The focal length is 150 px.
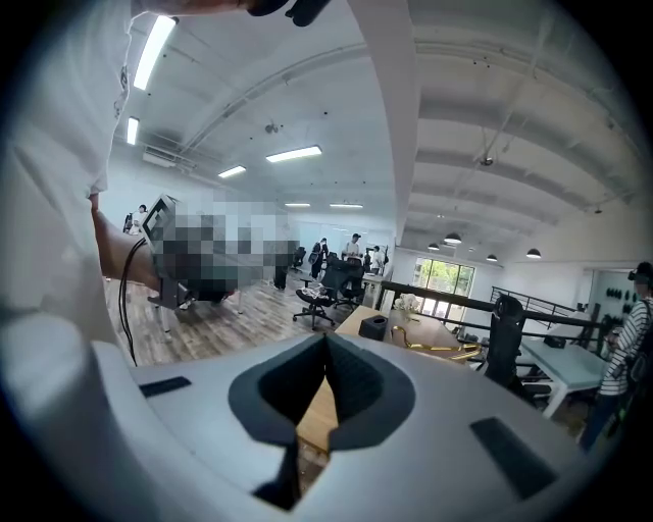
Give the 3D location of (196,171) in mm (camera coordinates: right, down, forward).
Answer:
(-4125, -2780, 3616)

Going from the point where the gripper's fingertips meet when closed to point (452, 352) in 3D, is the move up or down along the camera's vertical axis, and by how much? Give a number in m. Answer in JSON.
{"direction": "down", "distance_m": 0.243}

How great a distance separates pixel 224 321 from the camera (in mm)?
1813

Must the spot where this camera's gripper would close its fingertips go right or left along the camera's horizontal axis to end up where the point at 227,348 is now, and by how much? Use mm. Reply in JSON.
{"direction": "left", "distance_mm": 1061}

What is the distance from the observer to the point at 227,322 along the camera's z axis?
1812 mm

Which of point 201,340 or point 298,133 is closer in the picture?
point 201,340

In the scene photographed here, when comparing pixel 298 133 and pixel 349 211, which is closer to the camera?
pixel 298 133

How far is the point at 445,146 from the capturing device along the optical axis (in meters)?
2.177

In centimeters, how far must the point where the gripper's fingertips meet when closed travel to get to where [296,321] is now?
244.7

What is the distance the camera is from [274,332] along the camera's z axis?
1.894 metres

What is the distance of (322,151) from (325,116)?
111.2cm

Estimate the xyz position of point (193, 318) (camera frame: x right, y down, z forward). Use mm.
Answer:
(-1795, 806, 1615)

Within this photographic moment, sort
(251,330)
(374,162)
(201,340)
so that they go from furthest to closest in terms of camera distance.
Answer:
(374,162) → (251,330) → (201,340)

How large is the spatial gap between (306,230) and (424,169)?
4462 millimetres

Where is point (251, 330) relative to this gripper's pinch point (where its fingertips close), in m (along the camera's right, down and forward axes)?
(-0.977, 0.894, 1.694)

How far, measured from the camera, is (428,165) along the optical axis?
2899 mm

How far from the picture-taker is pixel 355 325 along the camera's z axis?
3.151 ft

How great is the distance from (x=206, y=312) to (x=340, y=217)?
5.097 metres

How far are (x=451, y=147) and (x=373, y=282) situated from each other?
3.243 m

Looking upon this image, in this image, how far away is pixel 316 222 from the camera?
5915 millimetres

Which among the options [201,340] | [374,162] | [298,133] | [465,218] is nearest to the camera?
[201,340]

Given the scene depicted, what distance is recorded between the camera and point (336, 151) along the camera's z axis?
3255 millimetres

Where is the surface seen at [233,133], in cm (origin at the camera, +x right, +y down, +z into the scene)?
(-218.2, -296.0, 266.3)

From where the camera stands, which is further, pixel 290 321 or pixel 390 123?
pixel 290 321

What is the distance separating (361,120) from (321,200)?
3.751m

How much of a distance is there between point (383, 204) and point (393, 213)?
508 mm

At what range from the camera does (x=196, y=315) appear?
1.708 m
